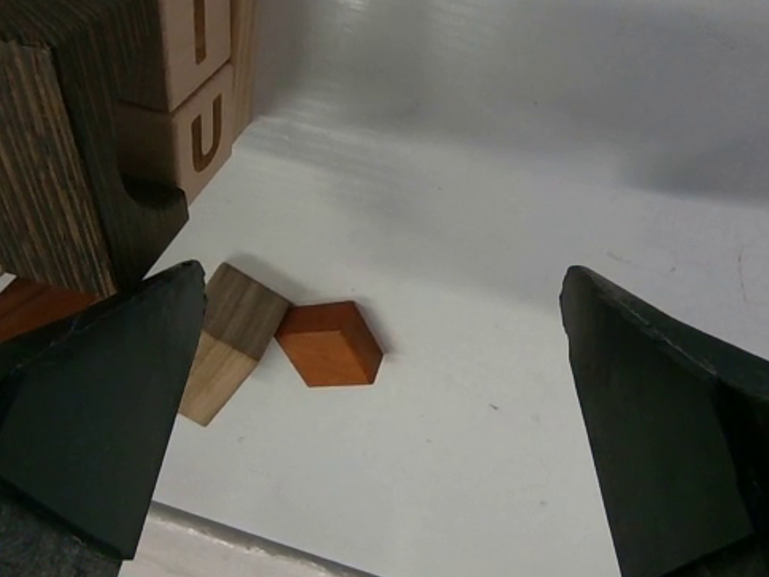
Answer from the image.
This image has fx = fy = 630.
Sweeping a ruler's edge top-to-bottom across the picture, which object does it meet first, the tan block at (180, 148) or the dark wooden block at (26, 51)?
the dark wooden block
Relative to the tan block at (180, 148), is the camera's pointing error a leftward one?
no
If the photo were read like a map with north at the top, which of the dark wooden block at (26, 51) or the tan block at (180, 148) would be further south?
the tan block
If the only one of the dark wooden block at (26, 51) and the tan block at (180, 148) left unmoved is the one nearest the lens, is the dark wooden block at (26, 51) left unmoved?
yes
